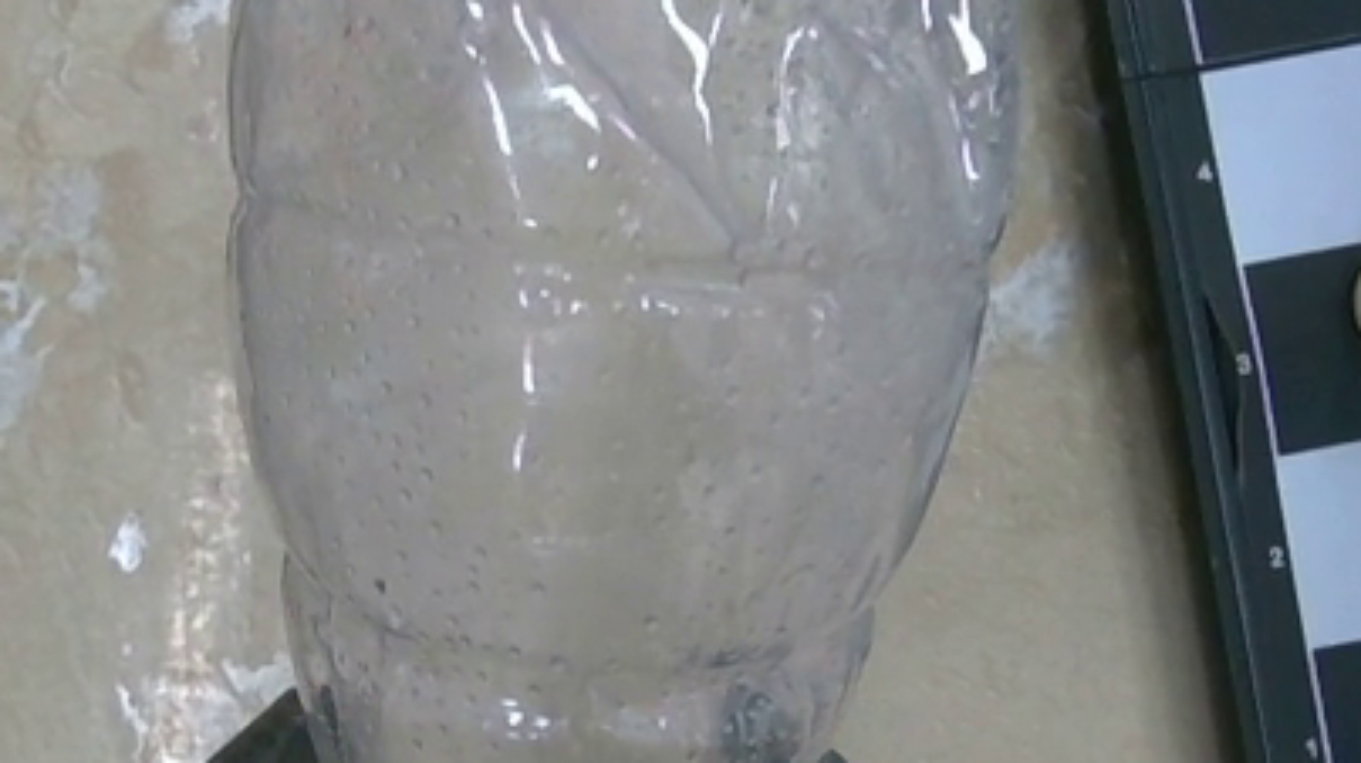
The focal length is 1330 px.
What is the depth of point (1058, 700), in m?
0.26
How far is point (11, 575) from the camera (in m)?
0.25
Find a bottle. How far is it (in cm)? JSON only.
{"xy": [623, 113], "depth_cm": 7.6}
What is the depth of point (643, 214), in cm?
7.7
